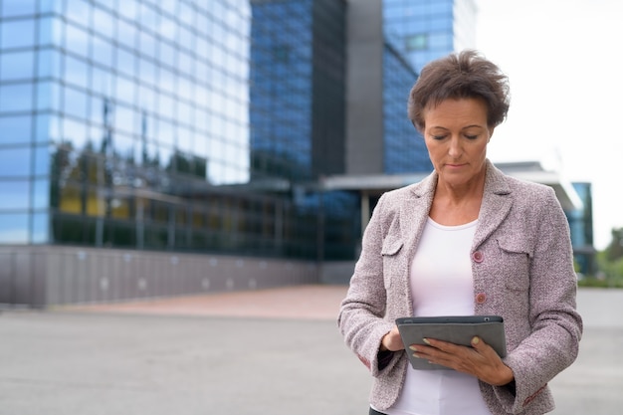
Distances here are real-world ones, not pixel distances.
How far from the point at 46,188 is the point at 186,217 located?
9094 millimetres

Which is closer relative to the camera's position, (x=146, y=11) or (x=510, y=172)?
(x=146, y=11)

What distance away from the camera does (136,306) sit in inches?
1050

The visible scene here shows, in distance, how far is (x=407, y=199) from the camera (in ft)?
7.43

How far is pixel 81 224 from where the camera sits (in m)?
26.1

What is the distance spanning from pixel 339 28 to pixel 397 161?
10.4 metres

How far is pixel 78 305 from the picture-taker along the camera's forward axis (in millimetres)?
25891

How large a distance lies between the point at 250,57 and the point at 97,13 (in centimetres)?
1363

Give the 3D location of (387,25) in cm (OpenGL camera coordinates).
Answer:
(544, 1301, -5447)

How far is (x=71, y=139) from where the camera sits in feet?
85.5

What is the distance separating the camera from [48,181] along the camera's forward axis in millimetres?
24875

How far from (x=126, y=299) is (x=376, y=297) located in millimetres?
27475

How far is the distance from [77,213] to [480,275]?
25.3 m

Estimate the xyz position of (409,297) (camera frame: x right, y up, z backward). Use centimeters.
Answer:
(27, -24, -208)

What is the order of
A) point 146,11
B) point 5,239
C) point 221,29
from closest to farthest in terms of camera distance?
point 5,239 < point 146,11 < point 221,29

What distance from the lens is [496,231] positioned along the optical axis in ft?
6.64

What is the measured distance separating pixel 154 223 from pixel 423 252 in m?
29.3

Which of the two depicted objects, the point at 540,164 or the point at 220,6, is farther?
the point at 540,164

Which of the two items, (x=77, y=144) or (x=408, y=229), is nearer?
(x=408, y=229)

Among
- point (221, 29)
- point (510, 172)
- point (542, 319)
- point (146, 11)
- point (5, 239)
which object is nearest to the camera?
point (542, 319)

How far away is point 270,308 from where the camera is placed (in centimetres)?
2520

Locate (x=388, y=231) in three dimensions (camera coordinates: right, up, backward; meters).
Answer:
(0.23, -0.07, -2.26)

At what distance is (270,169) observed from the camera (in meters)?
42.2
